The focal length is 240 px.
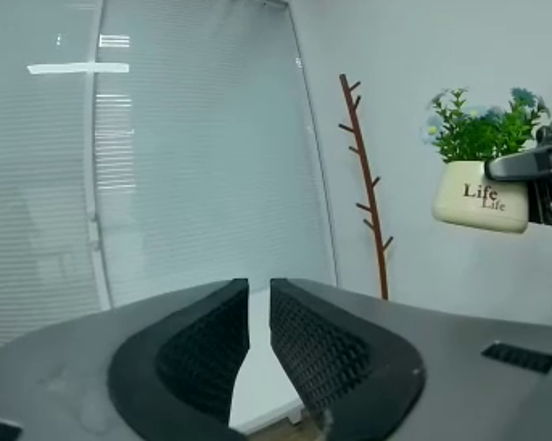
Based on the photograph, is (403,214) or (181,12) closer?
(181,12)

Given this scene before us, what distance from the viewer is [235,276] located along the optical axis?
0.997 m

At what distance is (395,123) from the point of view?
101.6 cm

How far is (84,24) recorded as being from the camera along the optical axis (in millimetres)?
561

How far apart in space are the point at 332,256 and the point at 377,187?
411 mm

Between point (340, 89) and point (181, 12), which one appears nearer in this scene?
point (181, 12)

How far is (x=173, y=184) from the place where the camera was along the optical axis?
835mm

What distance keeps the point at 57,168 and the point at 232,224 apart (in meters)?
0.679

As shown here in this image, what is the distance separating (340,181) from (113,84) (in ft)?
3.681

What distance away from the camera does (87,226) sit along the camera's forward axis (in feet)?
2.288

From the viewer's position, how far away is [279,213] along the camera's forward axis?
42.36 inches

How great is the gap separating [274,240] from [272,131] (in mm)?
485

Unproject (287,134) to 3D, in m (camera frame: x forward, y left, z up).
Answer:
(1.065, -0.057, 0.392)

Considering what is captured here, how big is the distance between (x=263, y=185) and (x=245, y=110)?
33.7 centimetres

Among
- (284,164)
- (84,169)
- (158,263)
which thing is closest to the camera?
(84,169)

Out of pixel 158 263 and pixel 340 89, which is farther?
pixel 340 89

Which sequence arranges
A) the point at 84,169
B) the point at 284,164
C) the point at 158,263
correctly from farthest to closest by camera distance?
the point at 284,164 > the point at 158,263 > the point at 84,169

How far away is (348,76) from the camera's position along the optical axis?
3.738 feet

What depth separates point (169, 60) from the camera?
0.761 m

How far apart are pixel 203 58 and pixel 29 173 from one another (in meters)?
0.802

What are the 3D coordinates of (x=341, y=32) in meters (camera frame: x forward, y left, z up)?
(1.087, -0.402, 1.027)

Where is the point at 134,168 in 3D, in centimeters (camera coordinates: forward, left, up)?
(75.8, 49.9, 16.8)

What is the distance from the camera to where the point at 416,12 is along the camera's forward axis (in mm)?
764
